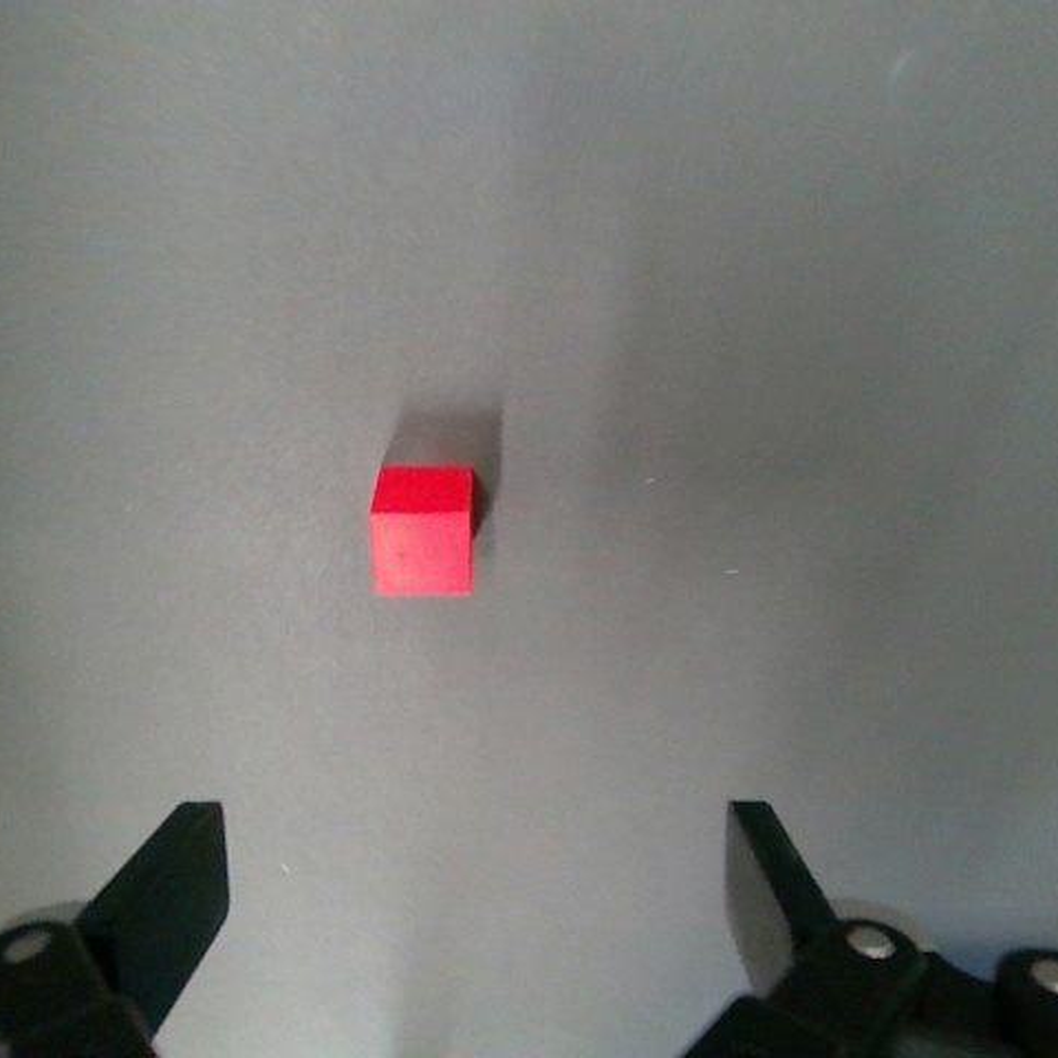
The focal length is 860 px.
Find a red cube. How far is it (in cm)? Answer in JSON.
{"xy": [424, 505], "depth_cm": 29.6}
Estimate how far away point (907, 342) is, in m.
0.293
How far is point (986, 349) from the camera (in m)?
0.294
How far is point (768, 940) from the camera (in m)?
0.121
